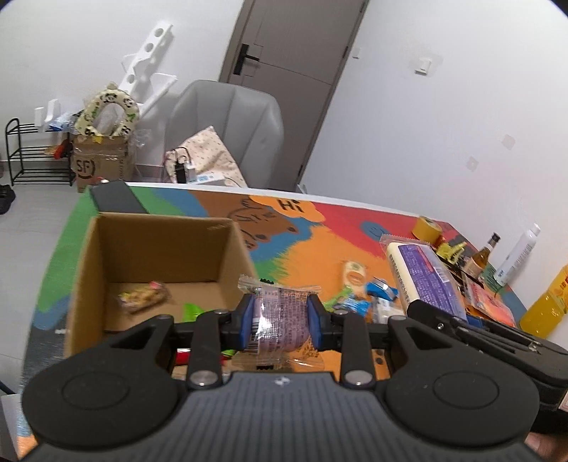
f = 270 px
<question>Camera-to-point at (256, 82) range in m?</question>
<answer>1.69 m</answer>
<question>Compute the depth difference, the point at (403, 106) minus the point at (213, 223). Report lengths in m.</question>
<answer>0.95 m</answer>
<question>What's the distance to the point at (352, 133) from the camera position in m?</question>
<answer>1.67 m</answer>
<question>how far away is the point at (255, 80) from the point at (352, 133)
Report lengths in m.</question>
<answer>0.80 m</answer>
